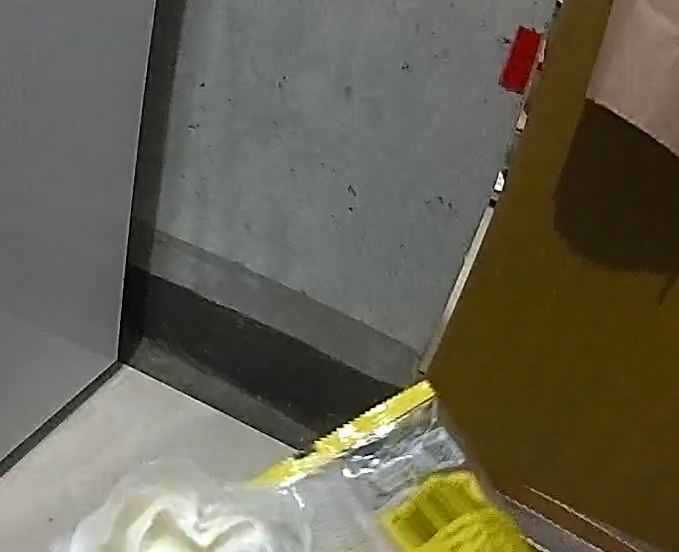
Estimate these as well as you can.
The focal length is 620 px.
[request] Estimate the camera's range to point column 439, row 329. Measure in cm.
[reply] Somewhere near 78.8 centimeters.
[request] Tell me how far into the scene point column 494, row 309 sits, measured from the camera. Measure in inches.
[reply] 28.6 inches.
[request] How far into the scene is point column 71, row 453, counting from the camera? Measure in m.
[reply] I'd say 0.735 meters.
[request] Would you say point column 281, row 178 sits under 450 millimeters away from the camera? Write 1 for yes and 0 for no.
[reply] 0
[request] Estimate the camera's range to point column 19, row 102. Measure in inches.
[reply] Approximately 20.0 inches.
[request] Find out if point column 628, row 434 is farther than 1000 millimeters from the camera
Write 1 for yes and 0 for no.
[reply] 0
